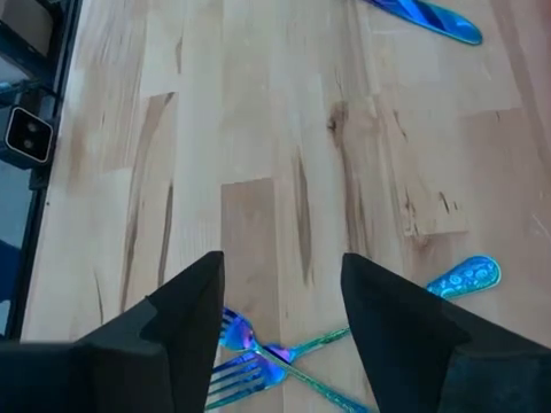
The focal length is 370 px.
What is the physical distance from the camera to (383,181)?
0.267m

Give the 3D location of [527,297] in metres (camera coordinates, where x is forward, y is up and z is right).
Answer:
(0.224, -0.053, 0.145)

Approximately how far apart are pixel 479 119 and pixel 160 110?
261mm

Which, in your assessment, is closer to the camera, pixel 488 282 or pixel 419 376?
pixel 419 376

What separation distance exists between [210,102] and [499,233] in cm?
24.2

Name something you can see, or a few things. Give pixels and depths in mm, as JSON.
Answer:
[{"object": "spoon", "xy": [465, 275], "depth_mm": 233}]

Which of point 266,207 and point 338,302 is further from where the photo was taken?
point 266,207

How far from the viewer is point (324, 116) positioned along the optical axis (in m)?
0.295

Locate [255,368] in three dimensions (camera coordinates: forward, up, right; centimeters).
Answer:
(24.5, -10.7, -1.4)

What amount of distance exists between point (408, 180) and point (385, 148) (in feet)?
0.096

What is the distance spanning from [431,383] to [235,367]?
0.205 m

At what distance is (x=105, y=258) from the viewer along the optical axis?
0.306m

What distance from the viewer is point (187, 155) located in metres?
0.317

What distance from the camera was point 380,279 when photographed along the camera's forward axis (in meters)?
0.087

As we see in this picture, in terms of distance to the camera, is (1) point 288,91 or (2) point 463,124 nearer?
(2) point 463,124

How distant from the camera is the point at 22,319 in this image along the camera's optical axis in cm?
30.9

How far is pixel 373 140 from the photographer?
0.278 metres

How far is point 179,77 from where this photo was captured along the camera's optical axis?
1.138 ft
